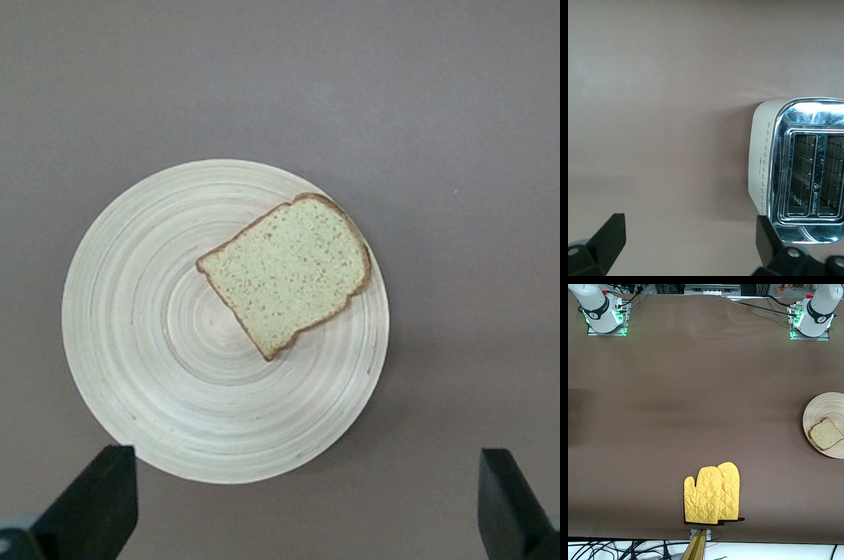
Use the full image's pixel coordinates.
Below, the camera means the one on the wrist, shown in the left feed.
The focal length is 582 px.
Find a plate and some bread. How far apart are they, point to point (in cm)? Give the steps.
Plate: at (149, 355), depth ≈ 55.7 cm
Bread: at (286, 274), depth ≈ 52.3 cm
Gap in the image plane ≈ 15.8 cm
Depth gap = 55.7 - 52.3 = 3.4 cm
Total distance = √(gap in the image plane² + depth gap²) = √(15.8² + 3.4²) = 16.2 cm
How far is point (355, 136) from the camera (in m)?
0.557
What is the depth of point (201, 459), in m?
0.550
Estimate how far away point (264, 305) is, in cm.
53.3
